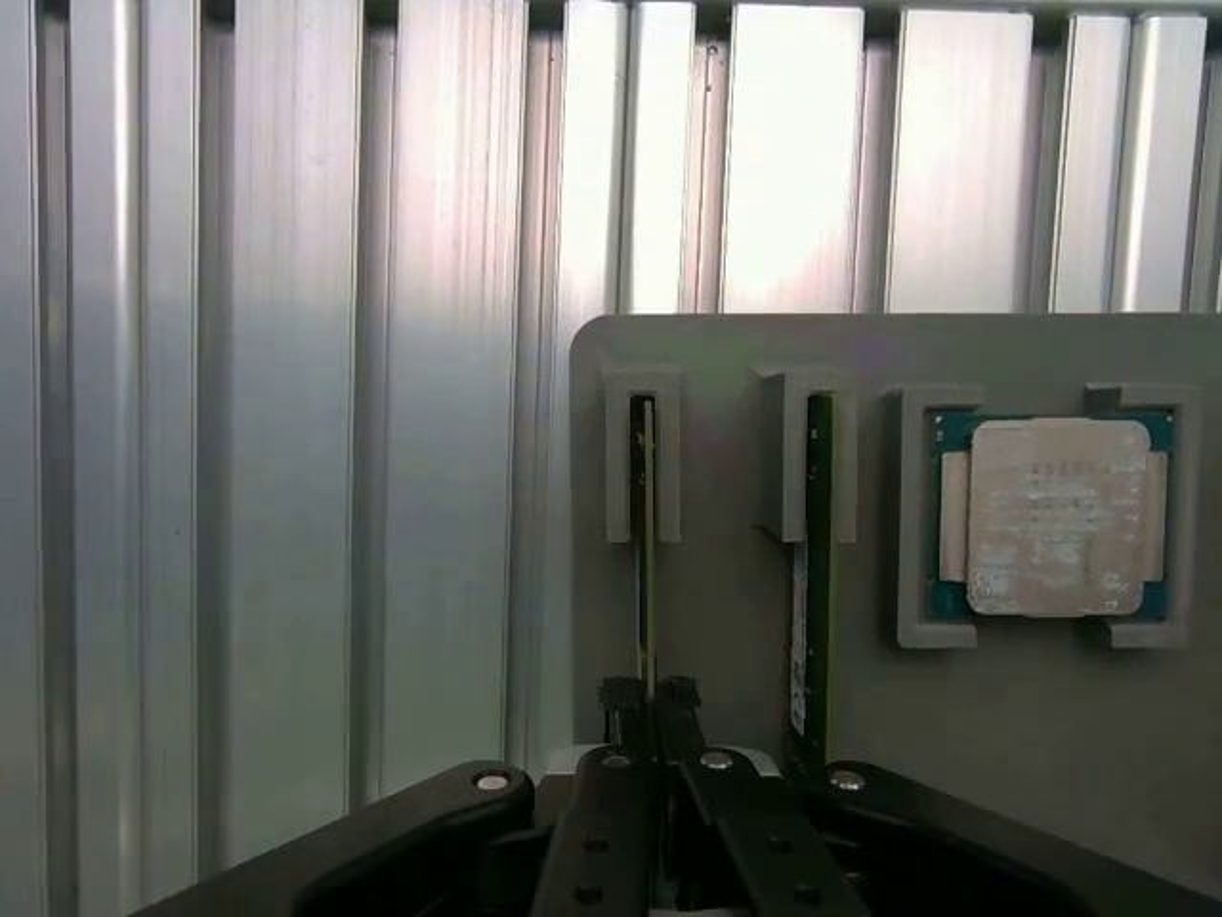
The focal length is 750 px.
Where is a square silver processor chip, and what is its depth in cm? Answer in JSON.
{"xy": [1058, 530], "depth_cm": 16.0}
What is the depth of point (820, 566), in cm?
15.2
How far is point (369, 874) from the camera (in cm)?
8.2
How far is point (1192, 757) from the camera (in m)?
0.175
